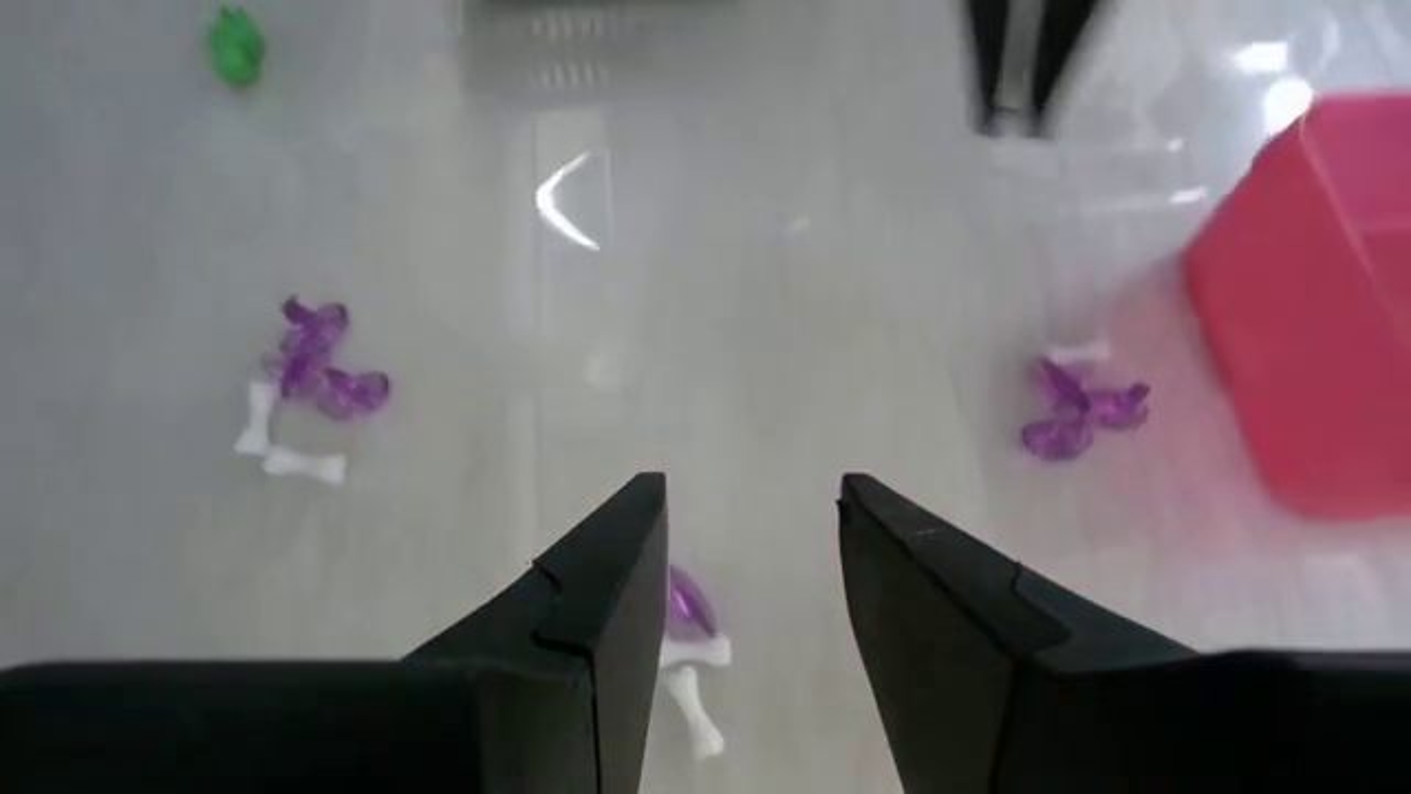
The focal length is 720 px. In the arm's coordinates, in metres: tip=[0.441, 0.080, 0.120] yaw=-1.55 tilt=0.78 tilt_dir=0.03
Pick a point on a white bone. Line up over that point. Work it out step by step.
White bone: pixel (684, 684)
Going straight down, the gripper lands at: (739, 612)
Gap right in the picture: about -0.016 m
Gap up in the picture: about -0.021 m
Picture right, in the arm's axes = (cos(yaw), sin(yaw)) = (cos(-1.55), sin(-1.55)) = (0.021, -1.000)
Picture up, in the arm's axes = (-sin(yaw), cos(yaw)) = (1.000, 0.021)
Move = gap right * picture right + gap up * picture up = -0.016 * (0.021, -1.000) + (-0.021) * (1.000, 0.021) = (-0.021, 0.016) m
Target = tip + move = (0.441, 0.080) + (-0.021, 0.016) = (0.420, 0.096) m
Distance to move = sqrt((-0.021)^2 + 0.016^2) = 0.026 m
Lined up already (within 0.02 m)? 0.026 >= 0.02, so no
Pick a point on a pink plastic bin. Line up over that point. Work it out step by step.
Pink plastic bin: pixel (1301, 250)
Going straight down, the gripper lands at: (739, 612)
Gap right in the picture: about 0.168 m
Gap up in the picture: about 0.099 m
Picture right, in the arm's axes = (cos(yaw), sin(yaw)) = (cos(-1.55), sin(-1.55)) = (0.021, -1.000)
Picture up, in the arm's axes = (-sin(yaw), cos(yaw)) = (1.000, 0.021)
Move = gap right * picture right + gap up * picture up = 0.168 * (0.021, -1.000) + 0.099 * (1.000, 0.021) = (0.103, -0.166) m
Target = tip + move = (0.441, 0.080) + (0.103, -0.166) = (0.544, -0.086) m
Distance to move = sqrt(0.103^2 + (-0.166)^2) = 0.195 m
Lined up already (within 0.02 m)? 0.195 >= 0.02, so no
